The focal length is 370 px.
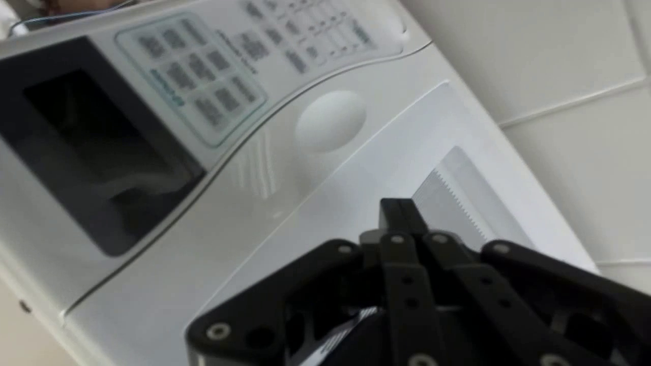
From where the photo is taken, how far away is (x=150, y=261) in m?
0.141

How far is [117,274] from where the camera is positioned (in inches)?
5.26

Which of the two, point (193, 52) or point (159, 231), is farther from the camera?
point (193, 52)

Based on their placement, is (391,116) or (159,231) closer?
(159,231)

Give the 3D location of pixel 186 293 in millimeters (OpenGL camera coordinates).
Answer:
(-54, -42, -144)

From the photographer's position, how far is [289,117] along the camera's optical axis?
20.1 centimetres

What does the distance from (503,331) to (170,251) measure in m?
0.119

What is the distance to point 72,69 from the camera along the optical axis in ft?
0.498

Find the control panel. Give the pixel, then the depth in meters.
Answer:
(198, 96), 0.177 meters

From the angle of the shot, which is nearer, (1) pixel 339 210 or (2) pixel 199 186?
(2) pixel 199 186

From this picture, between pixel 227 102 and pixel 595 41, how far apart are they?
0.810 ft

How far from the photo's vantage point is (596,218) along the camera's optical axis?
0.317 m

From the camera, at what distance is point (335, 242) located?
122 mm

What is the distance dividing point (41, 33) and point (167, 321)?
126mm

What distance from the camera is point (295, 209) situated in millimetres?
184

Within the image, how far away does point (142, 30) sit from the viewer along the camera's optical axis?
0.578ft

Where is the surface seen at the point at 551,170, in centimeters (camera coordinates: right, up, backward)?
(19.0, 1.2, -31.8)

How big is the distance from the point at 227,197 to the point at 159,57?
7.4 cm
